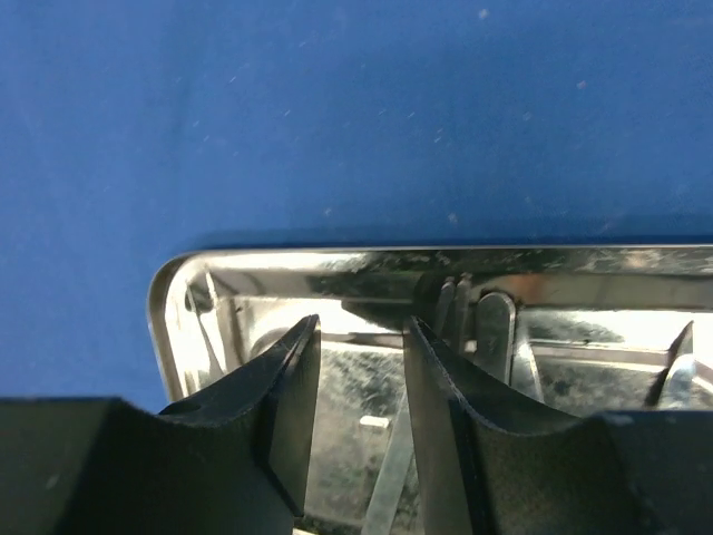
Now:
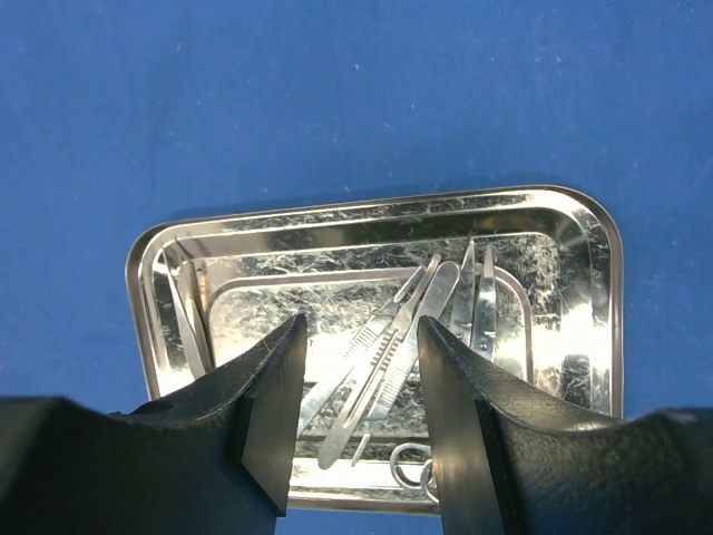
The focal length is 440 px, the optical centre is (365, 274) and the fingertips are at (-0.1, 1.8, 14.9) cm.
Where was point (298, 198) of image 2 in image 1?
[373, 227]
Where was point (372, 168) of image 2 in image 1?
[497, 191]
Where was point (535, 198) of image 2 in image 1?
out of view
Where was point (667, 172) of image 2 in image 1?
out of view
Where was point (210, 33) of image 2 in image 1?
out of view
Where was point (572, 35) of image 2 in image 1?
out of view
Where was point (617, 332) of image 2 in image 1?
out of view
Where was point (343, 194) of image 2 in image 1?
[445, 224]
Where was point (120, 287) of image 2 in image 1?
[142, 322]
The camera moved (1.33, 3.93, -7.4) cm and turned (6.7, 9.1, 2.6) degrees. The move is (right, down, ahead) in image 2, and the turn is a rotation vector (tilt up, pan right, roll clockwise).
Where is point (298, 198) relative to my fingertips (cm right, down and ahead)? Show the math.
In image 1: (373, 227)
Lens distortion: small
With the camera's turn undone = (373, 227) rotated by (-6.7, -9.1, -2.6) degrees = (302, 280)
Parallax in y = 280 − 198 = 82 px
Pixels from centre = 280 − 274 = 6 px
Depth = (focal length × move down − pixels from centre × move ahead) ÷ parallax = (440 × 3.93 − 6 × (-7.4)) ÷ 82 = (1729.2 − (-44.4)) ÷ 82 = 1773.6 ÷ 82 = 21.6 cm
Right of the camera = (x − centre x) × depth ÷ focal length = (298 − 365) × 21.6 ÷ 440 = -3.3 cm
Down from the camera = (y − centre y) × depth ÷ focal length = (198 − 274) × 21.6 ÷ 440 = -3.7 cm
Offset = (right, down, depth) − fingertips = (-3.3, -3.7, 21.6) − (-0.1, 1.8, 14.9) = (-3.2, -5.5, 6.7) cm
Between the fingers? no
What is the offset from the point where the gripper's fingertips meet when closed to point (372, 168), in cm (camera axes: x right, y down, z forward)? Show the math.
In image 1: (497, 191)
Lens distortion: small
With the camera's turn undone = (497, 191) rotated by (-6.7, -9.1, -2.6) degrees = (420, 241)
Parallax in y = 241 − 168 = 73 px
Pixels from centre = 241 − 274 = -33 px
Depth = (focal length × move down − pixels from centre × move ahead) ÷ parallax = (440 × 3.93 − (-33) × (-7.4)) ÷ 73 = (1729.2 − 244.2) ÷ 73 = 1485 ÷ 73 = 20.3 cm
Right of the camera = (x − centre x) × depth ÷ focal length = (372 − 365) × 20.3 ÷ 440 = 0.3 cm
Down from the camera = (y − centre y) × depth ÷ focal length = (168 − 274) × 20.3 ÷ 440 = -4.9 cm
Offset = (right, down, depth) − fingertips = (0.3, -4.9, 20.3) − (-0.1, 1.8, 14.9) = (0.4, -6.7, 5.4) cm
Between the fingers? no
